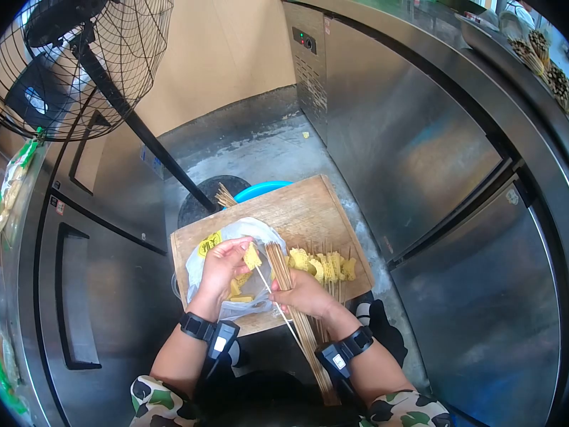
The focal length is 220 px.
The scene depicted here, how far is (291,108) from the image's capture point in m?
1.152

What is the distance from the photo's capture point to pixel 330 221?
54.5 cm

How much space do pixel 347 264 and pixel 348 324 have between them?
0.186 metres

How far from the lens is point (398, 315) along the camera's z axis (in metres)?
0.746

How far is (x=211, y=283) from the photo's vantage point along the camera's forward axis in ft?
1.063

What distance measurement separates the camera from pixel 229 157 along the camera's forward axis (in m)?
1.174

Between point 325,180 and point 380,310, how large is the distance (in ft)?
1.278

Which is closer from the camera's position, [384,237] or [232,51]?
[384,237]

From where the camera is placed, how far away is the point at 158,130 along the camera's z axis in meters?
0.947

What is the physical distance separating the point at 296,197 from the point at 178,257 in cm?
37.6

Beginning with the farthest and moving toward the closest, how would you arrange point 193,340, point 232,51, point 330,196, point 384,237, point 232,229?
point 232,51 > point 384,237 > point 330,196 > point 232,229 > point 193,340

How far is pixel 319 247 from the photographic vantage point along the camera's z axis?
524mm

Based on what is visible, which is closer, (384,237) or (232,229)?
(232,229)

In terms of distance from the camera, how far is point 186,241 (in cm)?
57.5

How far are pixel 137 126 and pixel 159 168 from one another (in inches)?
19.23

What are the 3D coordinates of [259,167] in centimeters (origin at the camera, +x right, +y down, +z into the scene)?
(-13.2, -24.2, 112.6)

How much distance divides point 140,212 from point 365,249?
3.019 feet

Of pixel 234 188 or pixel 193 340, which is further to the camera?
pixel 234 188

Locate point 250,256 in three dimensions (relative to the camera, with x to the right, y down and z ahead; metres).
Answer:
(-0.061, 0.078, 0.387)

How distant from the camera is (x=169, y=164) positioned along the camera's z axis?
2.048 ft

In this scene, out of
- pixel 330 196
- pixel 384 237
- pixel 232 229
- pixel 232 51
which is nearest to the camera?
pixel 232 229

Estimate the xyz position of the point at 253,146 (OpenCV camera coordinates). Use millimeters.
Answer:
(-170, -372, 1175)

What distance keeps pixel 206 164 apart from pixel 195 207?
0.306m
